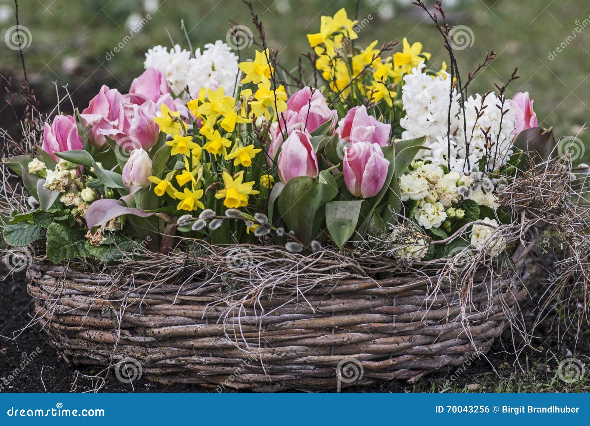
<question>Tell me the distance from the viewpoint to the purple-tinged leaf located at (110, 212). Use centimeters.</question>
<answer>90.9</answer>
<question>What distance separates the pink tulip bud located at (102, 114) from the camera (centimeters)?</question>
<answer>98.3</answer>
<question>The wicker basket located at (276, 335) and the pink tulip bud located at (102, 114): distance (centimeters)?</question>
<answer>30.5</answer>
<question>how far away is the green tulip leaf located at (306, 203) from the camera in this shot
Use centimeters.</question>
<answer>90.2</answer>
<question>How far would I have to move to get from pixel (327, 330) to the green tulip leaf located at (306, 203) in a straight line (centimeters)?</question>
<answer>12.8</answer>
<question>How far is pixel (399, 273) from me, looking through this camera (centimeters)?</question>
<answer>94.0</answer>
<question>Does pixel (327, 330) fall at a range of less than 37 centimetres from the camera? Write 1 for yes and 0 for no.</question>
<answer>0</answer>
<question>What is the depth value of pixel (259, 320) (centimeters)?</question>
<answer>90.2</answer>
